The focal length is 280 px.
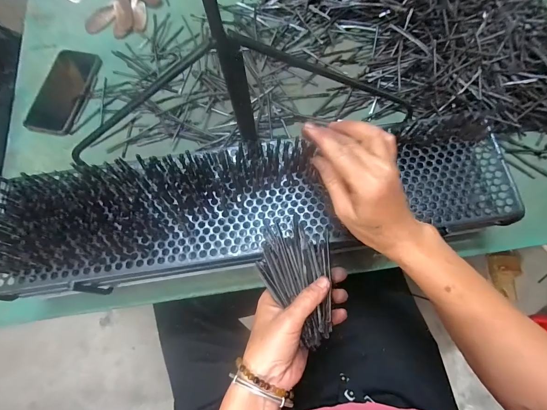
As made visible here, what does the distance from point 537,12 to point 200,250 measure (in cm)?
65.3

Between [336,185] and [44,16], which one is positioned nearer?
[336,185]

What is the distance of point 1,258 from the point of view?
299 millimetres

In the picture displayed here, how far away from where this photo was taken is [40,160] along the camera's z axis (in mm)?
469

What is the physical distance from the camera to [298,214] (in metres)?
0.324

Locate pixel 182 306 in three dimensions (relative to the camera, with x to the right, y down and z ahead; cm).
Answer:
(-15.7, 17.7, 47.7)

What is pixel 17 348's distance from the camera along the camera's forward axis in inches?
35.86

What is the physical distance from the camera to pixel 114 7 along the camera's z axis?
55.9 cm

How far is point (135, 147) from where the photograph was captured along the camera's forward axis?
0.466 m

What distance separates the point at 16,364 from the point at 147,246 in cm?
102.5

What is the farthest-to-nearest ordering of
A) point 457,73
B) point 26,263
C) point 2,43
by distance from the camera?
point 2,43 → point 457,73 → point 26,263

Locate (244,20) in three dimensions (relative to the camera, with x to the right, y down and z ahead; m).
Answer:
(-0.053, -0.348, 0.551)

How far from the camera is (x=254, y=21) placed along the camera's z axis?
0.538m

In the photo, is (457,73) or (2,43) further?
(2,43)

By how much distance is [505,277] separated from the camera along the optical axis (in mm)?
927

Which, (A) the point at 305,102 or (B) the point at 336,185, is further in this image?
(A) the point at 305,102

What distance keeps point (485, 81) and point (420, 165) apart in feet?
0.749

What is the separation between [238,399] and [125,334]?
879 mm

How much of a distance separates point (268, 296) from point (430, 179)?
0.235 m

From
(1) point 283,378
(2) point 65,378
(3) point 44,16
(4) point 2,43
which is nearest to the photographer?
(1) point 283,378

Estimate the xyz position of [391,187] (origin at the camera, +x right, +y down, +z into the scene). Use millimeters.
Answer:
(105, -15, 247)

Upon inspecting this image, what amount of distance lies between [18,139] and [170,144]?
253mm

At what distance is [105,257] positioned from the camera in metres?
0.315
